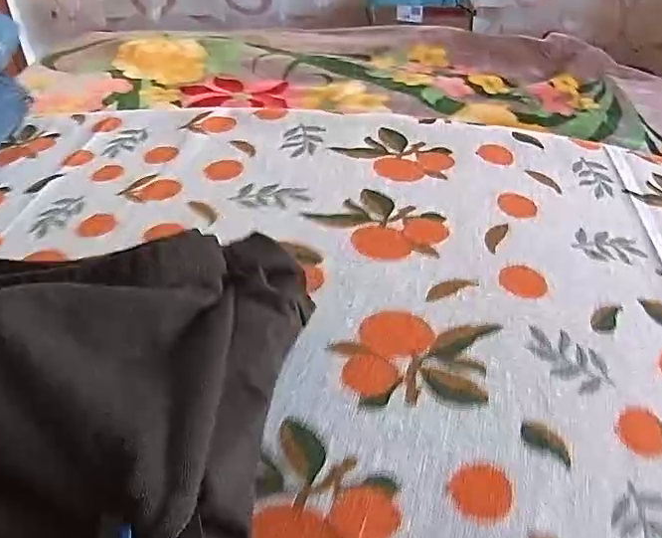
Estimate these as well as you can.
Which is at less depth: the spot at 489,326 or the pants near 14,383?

the pants near 14,383

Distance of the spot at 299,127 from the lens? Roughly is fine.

14 inches

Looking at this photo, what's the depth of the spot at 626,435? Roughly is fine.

7 inches

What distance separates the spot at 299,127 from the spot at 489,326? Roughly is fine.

7 inches

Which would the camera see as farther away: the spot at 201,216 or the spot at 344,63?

the spot at 344,63

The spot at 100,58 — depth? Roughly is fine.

47 inches

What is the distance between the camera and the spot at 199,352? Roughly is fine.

6 inches

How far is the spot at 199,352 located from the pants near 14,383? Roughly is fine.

2 inches

